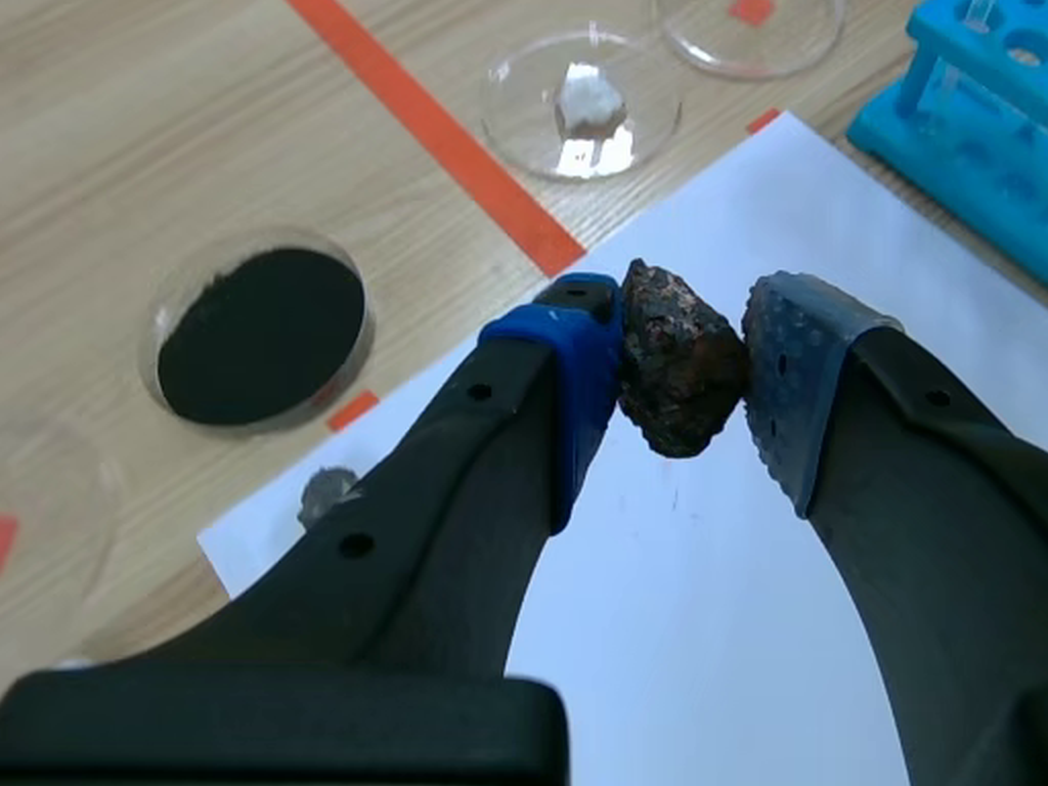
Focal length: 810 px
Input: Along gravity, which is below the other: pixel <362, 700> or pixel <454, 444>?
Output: pixel <454, 444>
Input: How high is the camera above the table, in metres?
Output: ~0.276 m
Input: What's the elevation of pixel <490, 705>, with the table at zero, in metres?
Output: ~0.219 m
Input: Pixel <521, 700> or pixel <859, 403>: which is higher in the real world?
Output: pixel <521, 700>
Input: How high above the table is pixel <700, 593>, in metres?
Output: ~0.000 m
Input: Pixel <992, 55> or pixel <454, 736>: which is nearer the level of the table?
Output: pixel <992, 55>
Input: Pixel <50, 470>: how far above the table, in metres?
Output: ~0.000 m
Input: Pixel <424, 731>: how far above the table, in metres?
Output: ~0.221 m
